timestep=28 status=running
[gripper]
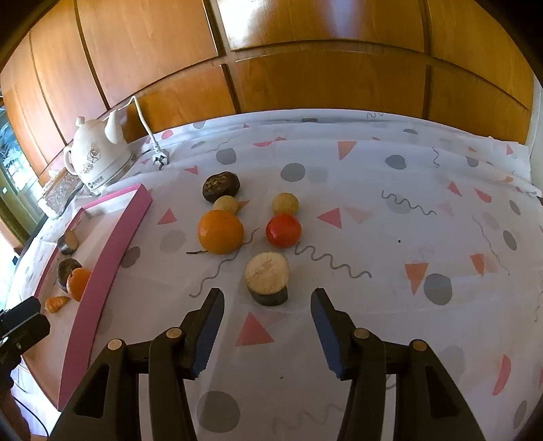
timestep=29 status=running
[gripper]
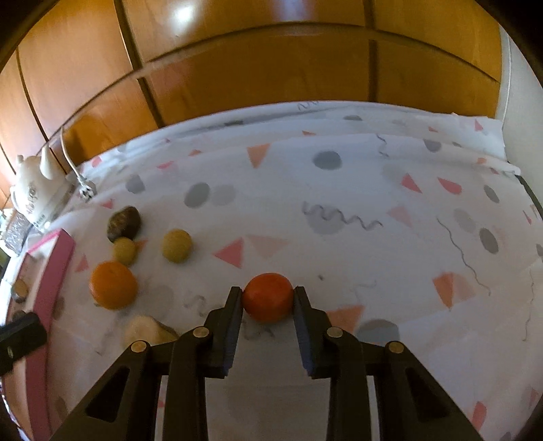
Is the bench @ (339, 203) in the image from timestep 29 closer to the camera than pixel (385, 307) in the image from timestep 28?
no
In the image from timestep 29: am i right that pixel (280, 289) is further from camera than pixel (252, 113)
no
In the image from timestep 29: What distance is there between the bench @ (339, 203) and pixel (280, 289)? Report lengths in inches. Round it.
4 in
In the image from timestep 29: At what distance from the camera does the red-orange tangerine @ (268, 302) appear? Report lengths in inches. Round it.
4 in
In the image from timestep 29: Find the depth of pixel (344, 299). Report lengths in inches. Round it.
5 in
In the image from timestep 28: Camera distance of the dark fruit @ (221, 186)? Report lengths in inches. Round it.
9 in
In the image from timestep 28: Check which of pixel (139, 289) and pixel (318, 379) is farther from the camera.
pixel (139, 289)
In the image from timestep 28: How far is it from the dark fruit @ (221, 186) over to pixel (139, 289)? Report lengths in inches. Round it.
5 in
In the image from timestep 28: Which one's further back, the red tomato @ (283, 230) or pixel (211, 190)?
pixel (211, 190)
